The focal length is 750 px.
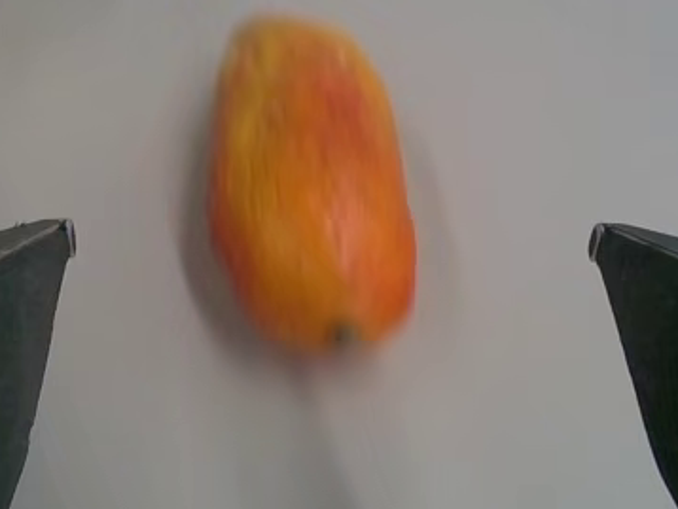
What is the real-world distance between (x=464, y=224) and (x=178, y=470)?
110 millimetres

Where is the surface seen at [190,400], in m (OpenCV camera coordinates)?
(-0.038, 0.037, 0.193)

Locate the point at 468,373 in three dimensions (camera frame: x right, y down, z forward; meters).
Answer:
(0.034, 0.031, 0.206)

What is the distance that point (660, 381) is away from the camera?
0.090 meters

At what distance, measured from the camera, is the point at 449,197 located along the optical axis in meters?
0.237

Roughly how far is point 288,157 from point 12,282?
0.112 meters

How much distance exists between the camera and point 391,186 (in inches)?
7.57

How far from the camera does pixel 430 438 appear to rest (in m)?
0.194

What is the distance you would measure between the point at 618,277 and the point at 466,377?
0.109 meters

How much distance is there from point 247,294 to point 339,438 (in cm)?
4.4

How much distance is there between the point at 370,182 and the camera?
0.613 feet

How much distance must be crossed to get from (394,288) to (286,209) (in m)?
0.032

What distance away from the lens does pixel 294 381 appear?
7.89 inches

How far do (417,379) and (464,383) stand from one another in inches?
0.49

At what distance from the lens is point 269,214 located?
17.9cm

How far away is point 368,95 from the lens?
210 mm

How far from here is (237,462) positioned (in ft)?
0.609

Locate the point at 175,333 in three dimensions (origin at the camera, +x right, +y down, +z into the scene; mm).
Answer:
(-45, 21, 203)
